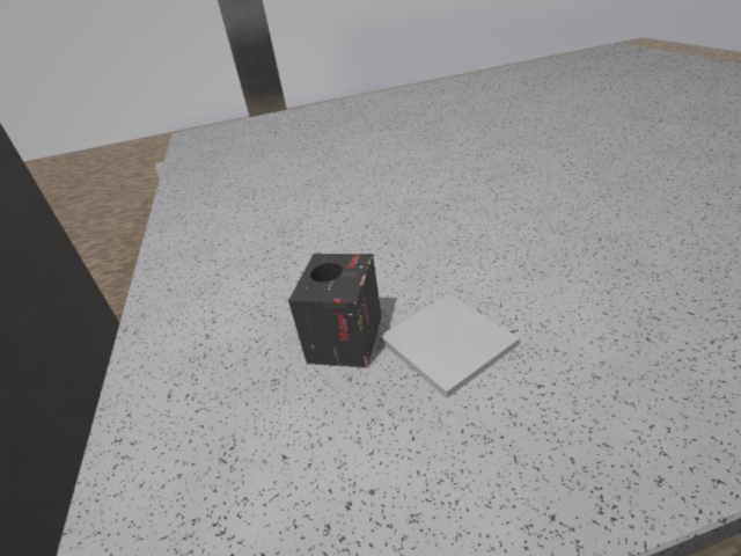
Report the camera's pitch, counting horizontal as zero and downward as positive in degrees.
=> 36
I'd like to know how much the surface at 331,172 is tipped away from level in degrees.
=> 0
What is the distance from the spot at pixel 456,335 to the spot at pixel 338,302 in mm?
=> 106
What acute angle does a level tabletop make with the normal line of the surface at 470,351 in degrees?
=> 90
